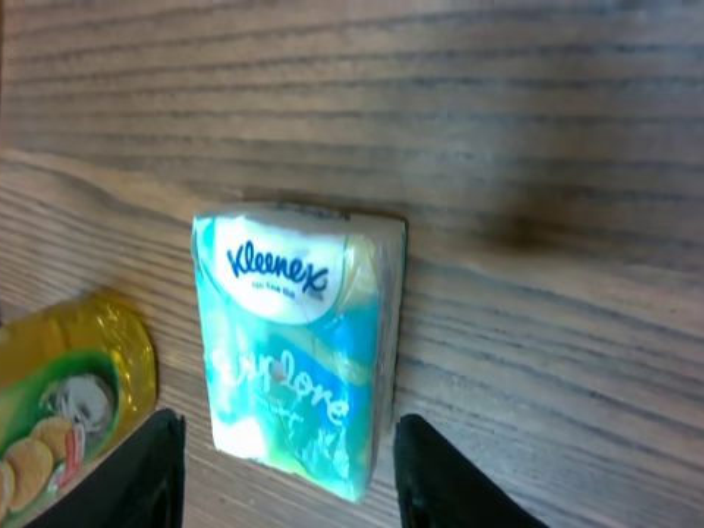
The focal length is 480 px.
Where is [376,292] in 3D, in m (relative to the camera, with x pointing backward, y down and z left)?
(-0.107, 0.006, -0.005)

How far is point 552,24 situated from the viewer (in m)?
0.104

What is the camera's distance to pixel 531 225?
11.8 cm

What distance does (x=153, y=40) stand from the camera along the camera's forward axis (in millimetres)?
135

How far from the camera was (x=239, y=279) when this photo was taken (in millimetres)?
113

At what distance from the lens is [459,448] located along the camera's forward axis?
0.474 feet

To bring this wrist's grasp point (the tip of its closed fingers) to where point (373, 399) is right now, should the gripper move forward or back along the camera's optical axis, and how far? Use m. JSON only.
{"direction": "forward", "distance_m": 0.023}

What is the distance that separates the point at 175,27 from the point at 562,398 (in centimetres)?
14.8

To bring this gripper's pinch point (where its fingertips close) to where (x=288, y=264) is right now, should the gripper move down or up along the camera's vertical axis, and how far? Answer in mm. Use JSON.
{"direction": "up", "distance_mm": 34}

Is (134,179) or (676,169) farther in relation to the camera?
(134,179)

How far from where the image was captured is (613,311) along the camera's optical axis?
0.119m

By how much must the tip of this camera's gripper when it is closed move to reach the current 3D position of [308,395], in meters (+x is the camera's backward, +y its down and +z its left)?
(-0.021, -0.003, 0.000)

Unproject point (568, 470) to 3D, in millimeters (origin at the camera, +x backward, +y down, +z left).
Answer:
(-135, 56, -58)

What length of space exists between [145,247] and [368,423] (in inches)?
3.89

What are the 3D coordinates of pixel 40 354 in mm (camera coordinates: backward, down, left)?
(-140, 29, 98)

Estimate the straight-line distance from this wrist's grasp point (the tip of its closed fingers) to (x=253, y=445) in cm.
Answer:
4.0

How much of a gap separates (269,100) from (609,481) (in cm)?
13.7

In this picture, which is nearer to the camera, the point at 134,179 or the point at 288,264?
the point at 288,264

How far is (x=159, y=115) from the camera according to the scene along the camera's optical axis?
143 mm

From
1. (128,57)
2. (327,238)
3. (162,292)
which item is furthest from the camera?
(162,292)

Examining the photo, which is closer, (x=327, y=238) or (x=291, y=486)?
(x=327, y=238)

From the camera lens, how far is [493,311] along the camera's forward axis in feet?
0.420

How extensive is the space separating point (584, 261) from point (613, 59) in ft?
0.144

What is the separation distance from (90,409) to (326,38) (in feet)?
0.446

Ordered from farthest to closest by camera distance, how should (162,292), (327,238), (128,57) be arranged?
1. (162,292)
2. (128,57)
3. (327,238)

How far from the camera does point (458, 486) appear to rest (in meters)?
0.067

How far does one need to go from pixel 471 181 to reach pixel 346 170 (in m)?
0.032
